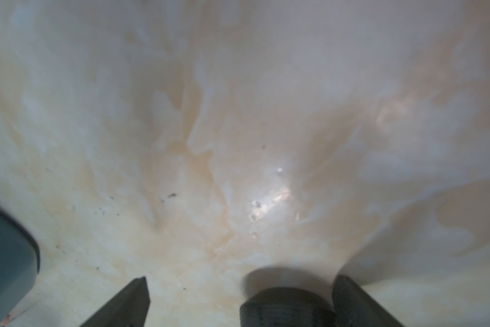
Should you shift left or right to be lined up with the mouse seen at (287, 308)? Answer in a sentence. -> Aligning the TCP with the mouse seen at (287, 308) requires a shift to the right.
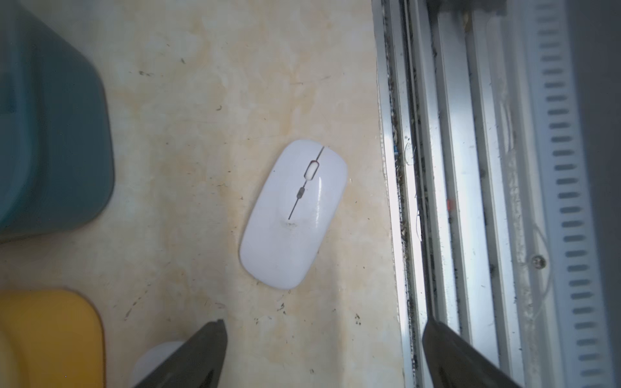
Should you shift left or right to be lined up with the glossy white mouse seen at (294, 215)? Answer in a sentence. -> Aligning the TCP with the glossy white mouse seen at (294, 215) requires a shift to the left.
